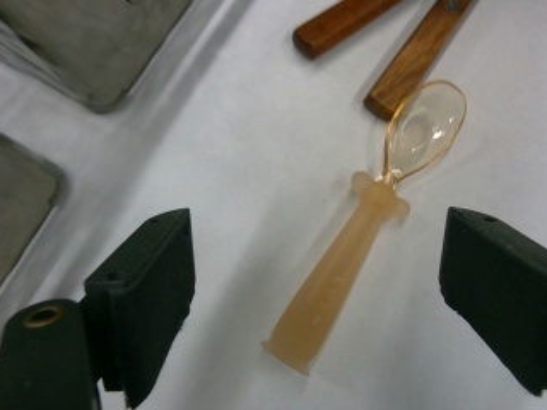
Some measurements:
<question>What's the distance to the point at (518, 70) from the camera position?
A: 321 mm
B: 173 mm
C: 595 mm</question>
<answer>B</answer>
<question>What's the distance to the point at (26, 181) from the camera position?
A: 953 mm
B: 253 mm
C: 130 mm
D: 491 mm</question>
<answer>C</answer>
<question>What's the distance to the point at (352, 62) from the camera position?
A: 88 mm
B: 171 mm
C: 23 mm
D: 45 mm</question>
<answer>B</answer>
<question>What's the distance to the point at (339, 330) from the camera position?
A: 312 mm
B: 147 mm</question>
<answer>B</answer>
<question>What's the distance to the point at (110, 67) from the camera position?
A: 142 mm
B: 49 mm
C: 83 mm</question>
<answer>A</answer>
<question>What's the distance to the point at (272, 98) from the camera position?
A: 166 mm
B: 364 mm</question>
<answer>A</answer>
<question>what depth is the point at (429, 386) at
A: 305 mm
B: 144 mm</question>
<answer>B</answer>
